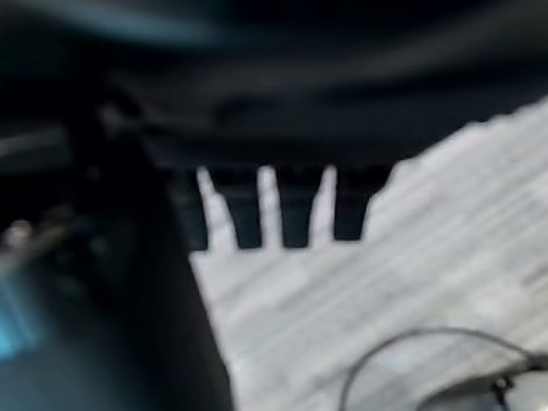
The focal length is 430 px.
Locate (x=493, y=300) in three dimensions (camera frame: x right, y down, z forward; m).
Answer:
(0.304, 0.132, 0.582)

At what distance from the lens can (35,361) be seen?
0.075 m

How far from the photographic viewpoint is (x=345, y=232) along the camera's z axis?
162mm

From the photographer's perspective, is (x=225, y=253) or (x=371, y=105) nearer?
(x=371, y=105)

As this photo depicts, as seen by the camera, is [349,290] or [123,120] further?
[349,290]

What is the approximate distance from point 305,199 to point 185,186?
4.0 centimetres

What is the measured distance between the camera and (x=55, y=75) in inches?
2.66

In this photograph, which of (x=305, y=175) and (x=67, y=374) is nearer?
(x=67, y=374)

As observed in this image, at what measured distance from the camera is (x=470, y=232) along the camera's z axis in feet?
1.989

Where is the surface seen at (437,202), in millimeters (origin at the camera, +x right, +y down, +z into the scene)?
(237, -3, 626)

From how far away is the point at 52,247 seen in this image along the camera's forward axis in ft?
0.240

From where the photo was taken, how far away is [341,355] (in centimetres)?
61.9

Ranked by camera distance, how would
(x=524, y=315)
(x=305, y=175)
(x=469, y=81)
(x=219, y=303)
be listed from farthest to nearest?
1. (x=219, y=303)
2. (x=524, y=315)
3. (x=305, y=175)
4. (x=469, y=81)

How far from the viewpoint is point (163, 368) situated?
9.0 centimetres

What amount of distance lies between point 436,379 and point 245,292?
0.307 metres

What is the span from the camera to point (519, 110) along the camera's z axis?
0.078 m

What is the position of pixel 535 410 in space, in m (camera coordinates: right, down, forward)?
(0.221, 0.173, 0.345)

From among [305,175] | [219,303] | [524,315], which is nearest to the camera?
[305,175]

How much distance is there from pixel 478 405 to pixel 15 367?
0.567m

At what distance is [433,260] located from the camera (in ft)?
2.006

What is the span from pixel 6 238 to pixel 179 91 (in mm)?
39

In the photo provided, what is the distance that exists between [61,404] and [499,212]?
2.073 ft

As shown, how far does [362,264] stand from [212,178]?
0.537m
